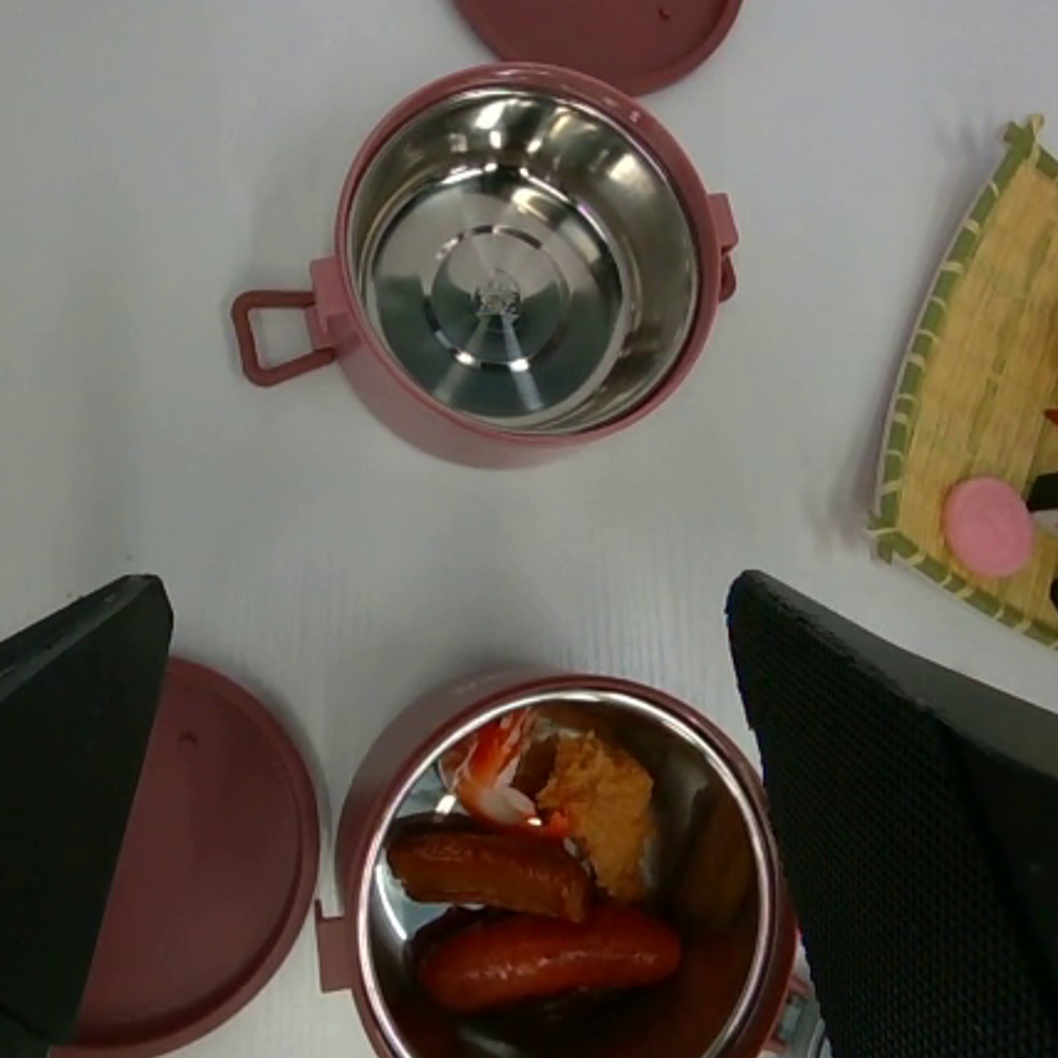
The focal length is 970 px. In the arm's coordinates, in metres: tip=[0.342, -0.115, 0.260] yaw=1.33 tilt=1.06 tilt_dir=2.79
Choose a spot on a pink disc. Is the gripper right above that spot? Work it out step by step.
Pink disc: at (984, 509)
Spot straight below the gripper: (332, 626)
Gap right in the image ≈ 0.284 m
Gap up in the image ≈ 0.050 m
Image right, in the arm's axes = (cos(yaw), sin(yaw)) = (cos(1.33), sin(1.33)) = (0.238, 0.971)
Image up, in the arm's axes = (-sin(yaw), cos(yaw)) = (-0.971, 0.238)
Move = gap right * image right + gap up * image up = 0.284 * (0.238, 0.971) + 0.050 * (-0.971, 0.238) = (0.019, 0.288) m
Target = tip + move = (0.342, -0.115) + (0.019, 0.288) = (0.361, 0.173) m
Length of the move = sqrt(0.019^2 + 0.288^2) = 0.289 m
Lined up (within 0.02 m)? 0.289 >= 0.02, so no
